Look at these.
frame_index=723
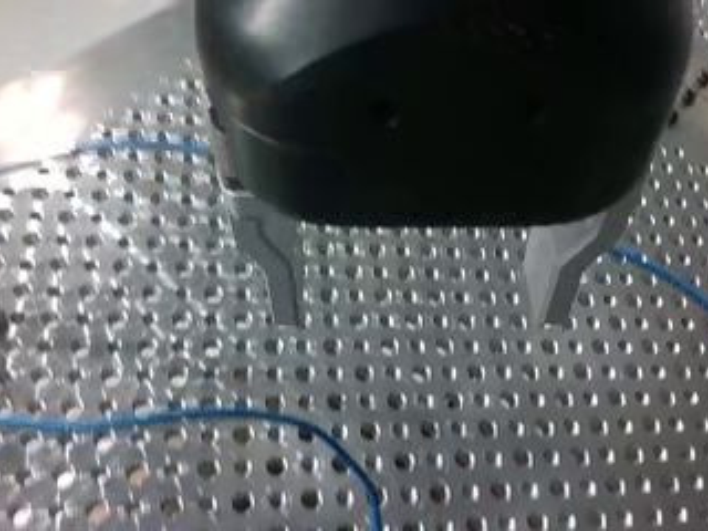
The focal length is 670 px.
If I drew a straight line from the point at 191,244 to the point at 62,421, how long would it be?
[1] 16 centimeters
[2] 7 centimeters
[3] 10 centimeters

3

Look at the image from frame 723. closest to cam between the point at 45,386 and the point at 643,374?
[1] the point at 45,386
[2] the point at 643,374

1

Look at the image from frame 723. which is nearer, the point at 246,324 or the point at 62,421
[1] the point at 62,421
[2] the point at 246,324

1

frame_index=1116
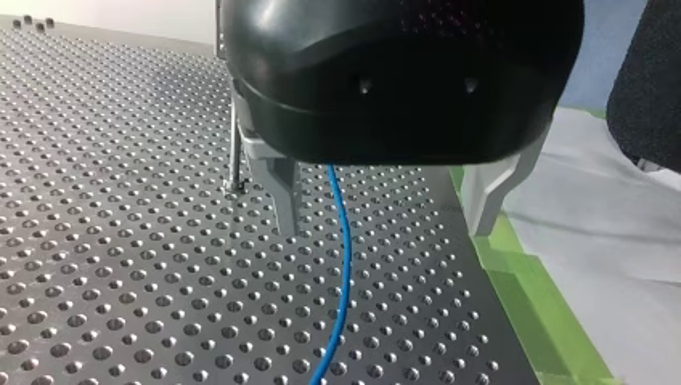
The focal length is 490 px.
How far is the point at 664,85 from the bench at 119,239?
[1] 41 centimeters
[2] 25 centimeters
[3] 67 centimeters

3

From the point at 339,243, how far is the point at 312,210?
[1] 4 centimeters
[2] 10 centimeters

1

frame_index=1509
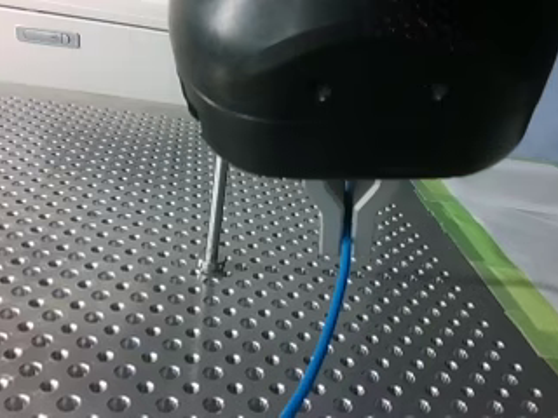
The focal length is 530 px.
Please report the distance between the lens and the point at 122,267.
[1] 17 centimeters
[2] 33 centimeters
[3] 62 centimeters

2

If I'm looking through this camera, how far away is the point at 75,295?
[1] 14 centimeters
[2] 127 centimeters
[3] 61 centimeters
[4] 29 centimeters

4

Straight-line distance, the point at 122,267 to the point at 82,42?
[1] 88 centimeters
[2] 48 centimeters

1

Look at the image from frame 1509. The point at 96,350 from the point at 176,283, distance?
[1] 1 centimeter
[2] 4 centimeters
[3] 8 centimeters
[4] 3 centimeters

3

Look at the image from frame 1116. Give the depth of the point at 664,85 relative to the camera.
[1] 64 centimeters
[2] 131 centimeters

1

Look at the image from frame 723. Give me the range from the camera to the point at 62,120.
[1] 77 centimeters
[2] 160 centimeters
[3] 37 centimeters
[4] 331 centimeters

3

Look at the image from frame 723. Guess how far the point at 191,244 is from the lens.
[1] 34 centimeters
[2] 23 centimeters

1

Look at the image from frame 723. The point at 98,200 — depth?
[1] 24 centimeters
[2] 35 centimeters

2

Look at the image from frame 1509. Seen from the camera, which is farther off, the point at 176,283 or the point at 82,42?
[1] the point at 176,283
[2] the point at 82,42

2

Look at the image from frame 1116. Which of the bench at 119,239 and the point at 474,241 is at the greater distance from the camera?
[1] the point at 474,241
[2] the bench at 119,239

1

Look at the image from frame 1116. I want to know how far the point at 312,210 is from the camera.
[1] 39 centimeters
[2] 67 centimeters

1

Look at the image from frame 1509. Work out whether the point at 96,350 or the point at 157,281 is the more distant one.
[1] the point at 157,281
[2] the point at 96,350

1

